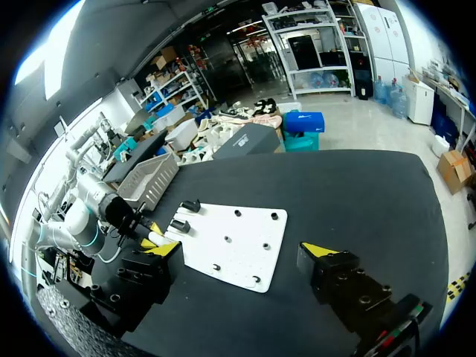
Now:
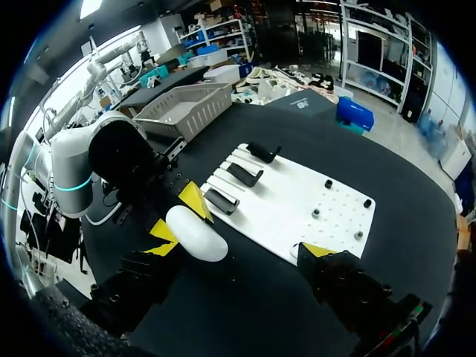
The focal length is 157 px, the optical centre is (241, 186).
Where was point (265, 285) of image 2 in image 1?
[204, 297]
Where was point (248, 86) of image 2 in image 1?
[201, 139]
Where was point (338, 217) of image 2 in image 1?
[247, 236]
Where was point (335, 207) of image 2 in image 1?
[243, 229]
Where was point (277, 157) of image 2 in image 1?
[202, 205]
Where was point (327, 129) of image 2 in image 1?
[245, 163]
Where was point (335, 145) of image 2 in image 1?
[250, 175]
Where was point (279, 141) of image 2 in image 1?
[207, 191]
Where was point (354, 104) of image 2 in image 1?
[301, 113]
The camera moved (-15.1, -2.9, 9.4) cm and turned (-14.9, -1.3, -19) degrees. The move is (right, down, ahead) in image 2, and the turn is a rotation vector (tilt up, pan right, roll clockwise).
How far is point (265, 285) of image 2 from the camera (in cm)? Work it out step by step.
Match in image 1: (204, 297)
Lens distortion: too large to triangulate
Depth by eye ~ 18.6 cm
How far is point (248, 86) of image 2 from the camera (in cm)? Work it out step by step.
Match in image 1: (201, 139)
Lens distortion: too large to triangulate
Depth by eye ~ 100.2 cm
